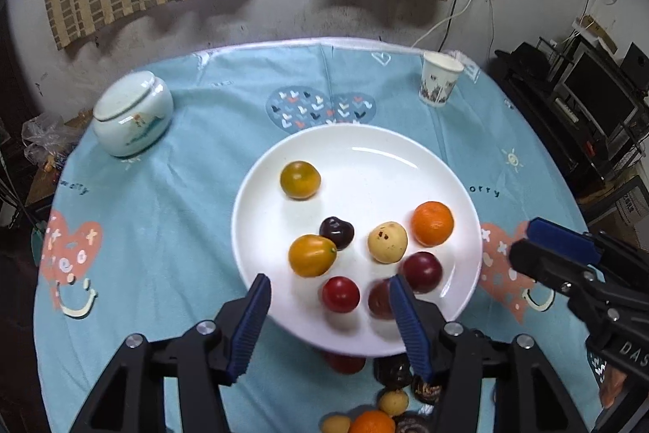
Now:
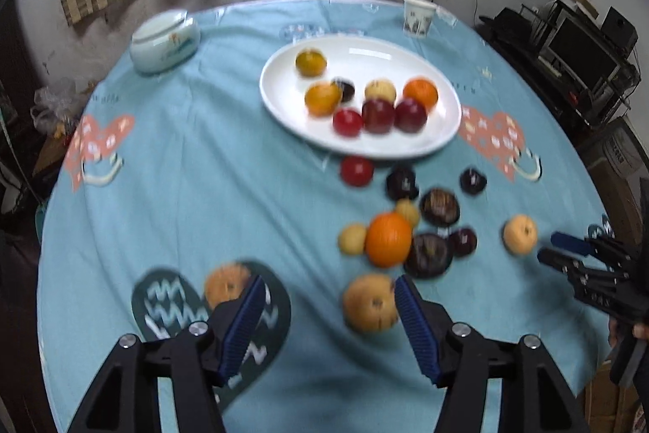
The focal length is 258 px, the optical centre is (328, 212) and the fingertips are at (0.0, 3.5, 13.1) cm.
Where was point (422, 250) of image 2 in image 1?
out of view
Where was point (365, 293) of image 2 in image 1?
out of view
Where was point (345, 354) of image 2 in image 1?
out of view
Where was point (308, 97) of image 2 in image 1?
[293, 255]
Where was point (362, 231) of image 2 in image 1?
[344, 426]
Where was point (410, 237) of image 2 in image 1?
[393, 431]
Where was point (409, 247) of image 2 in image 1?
out of view
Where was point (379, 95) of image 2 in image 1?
[387, 252]
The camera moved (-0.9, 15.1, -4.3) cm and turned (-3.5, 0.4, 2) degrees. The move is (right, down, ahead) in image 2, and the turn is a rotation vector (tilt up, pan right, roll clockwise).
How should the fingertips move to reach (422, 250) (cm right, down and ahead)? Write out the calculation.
In image 1: out of view, so can't triangulate
Estimated depth ≈ 20.7 cm
Right of the camera ≈ 7.9 cm
Down from the camera ≈ 3.3 cm
From the fingertips = (right, down, depth) − fingertips = (7.9, 3.3, 20.7) − (0.0, 3.5, 13.1) = (7.9, -0.2, 7.6) cm
Between the fingers? no
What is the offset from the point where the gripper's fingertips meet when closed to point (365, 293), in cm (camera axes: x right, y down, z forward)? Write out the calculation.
In image 1: out of view, so can't triangulate
Estimated depth ≈ 17.8 cm
Right of the camera ≈ 2.6 cm
Down from the camera ≈ 5.8 cm
From the fingertips = (right, down, depth) − fingertips = (2.6, 5.8, 17.8) − (0.0, 3.5, 13.1) = (2.6, 2.3, 4.7) cm
Between the fingers? no
